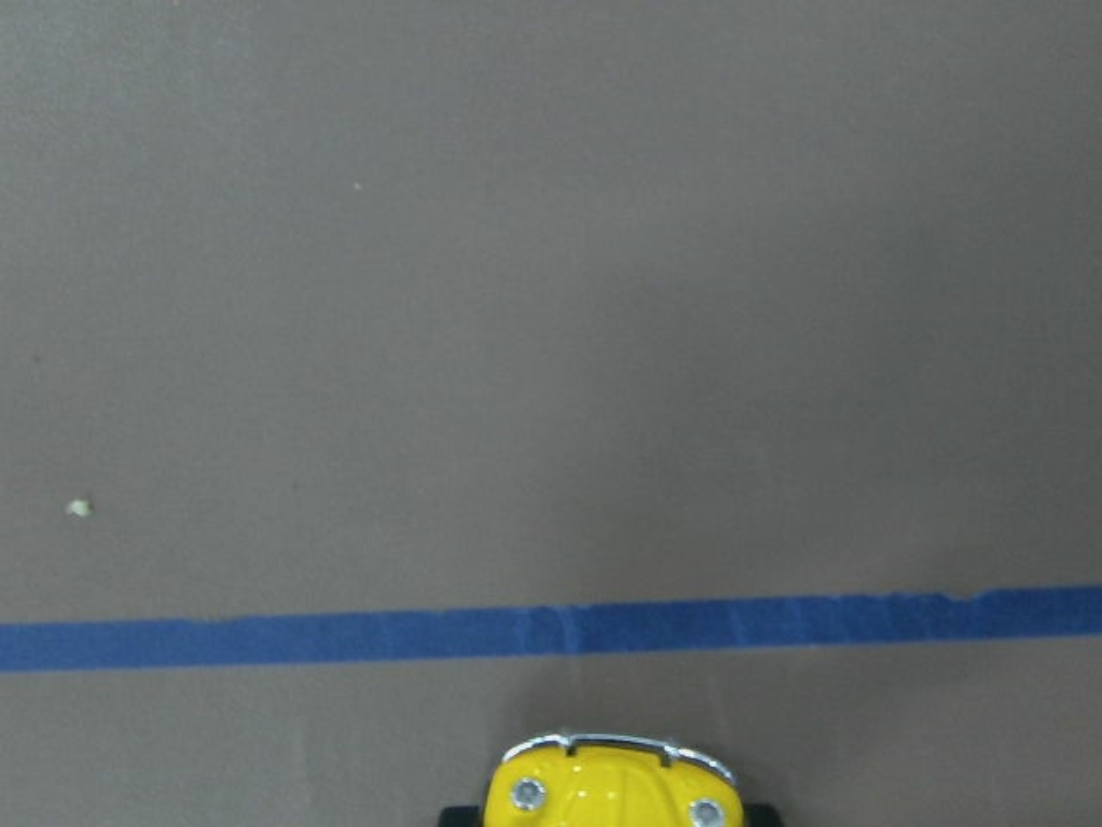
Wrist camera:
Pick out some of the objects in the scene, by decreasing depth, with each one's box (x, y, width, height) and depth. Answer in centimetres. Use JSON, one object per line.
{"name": "blue tape strip", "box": [0, 586, 1102, 86], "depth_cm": 16.2}
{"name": "yellow toy car", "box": [437, 734, 345, 93], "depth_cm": 14.5}

